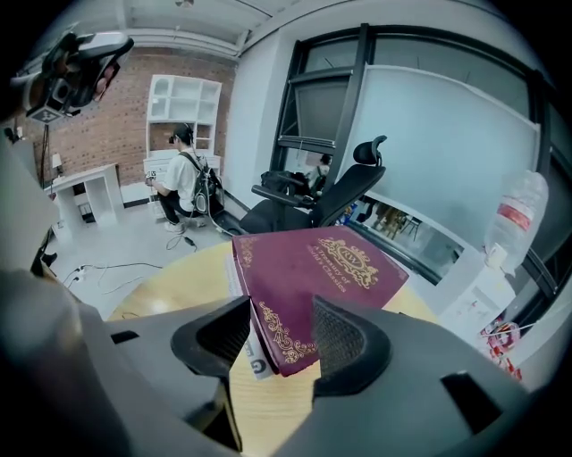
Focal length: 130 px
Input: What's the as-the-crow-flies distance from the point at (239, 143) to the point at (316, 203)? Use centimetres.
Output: Around 159 centimetres.
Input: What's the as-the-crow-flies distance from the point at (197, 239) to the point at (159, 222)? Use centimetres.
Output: Around 67 centimetres.
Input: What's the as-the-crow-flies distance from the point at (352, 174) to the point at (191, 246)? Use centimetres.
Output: Around 152 centimetres.
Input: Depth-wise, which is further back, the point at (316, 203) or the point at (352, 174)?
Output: The point at (316, 203).
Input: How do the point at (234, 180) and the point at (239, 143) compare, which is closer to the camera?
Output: The point at (239, 143).
